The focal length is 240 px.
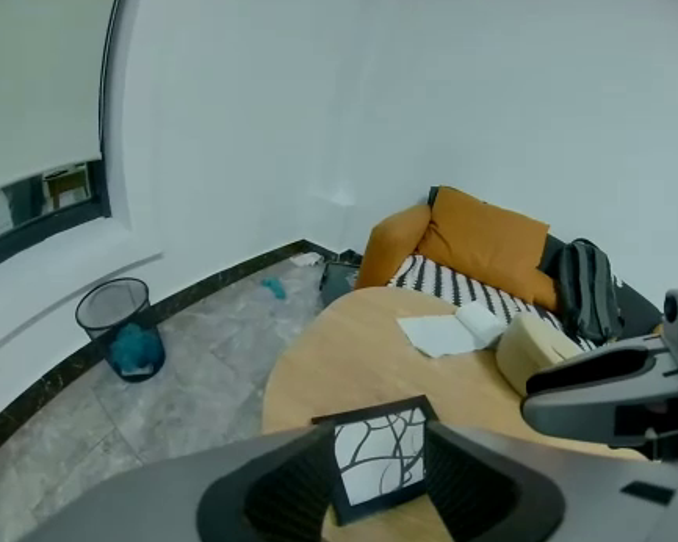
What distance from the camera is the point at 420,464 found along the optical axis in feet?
0.616

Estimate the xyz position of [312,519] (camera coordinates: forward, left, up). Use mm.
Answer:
(73, 17, -111)

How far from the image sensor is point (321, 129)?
1228mm

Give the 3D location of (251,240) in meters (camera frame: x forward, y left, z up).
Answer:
(1.168, 0.435, 0.156)

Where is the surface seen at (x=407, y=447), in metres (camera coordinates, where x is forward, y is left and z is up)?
(0.205, -0.071, -0.191)

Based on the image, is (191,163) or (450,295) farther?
(191,163)

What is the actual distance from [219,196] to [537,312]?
134.4cm

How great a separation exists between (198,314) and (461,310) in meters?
0.988

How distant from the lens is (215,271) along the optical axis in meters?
1.038

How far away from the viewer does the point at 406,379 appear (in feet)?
0.980

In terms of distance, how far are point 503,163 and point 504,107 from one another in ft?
0.883

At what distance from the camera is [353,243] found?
1.445 m

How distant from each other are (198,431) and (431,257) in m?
0.983

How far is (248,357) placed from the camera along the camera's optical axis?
2.602 ft

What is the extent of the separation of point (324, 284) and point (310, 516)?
3.564 ft

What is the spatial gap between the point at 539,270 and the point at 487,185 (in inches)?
18.45

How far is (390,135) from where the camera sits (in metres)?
1.145

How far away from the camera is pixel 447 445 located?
0.235ft

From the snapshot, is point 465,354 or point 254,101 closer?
point 465,354

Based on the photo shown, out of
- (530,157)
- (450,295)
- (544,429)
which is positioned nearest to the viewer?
(544,429)

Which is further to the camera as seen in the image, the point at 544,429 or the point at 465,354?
the point at 465,354

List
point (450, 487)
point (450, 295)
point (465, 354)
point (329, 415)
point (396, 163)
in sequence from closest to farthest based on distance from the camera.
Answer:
point (450, 487) → point (329, 415) → point (465, 354) → point (450, 295) → point (396, 163)

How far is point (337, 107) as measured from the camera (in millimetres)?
1202
